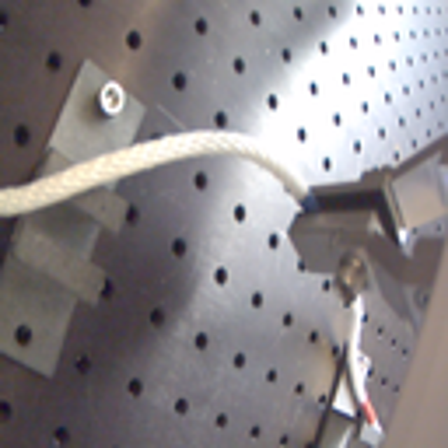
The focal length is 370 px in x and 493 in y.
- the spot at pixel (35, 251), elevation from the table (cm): 2.8
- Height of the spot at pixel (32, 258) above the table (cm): 2.7
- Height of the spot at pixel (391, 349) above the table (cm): 0.0
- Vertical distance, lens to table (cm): 13.5
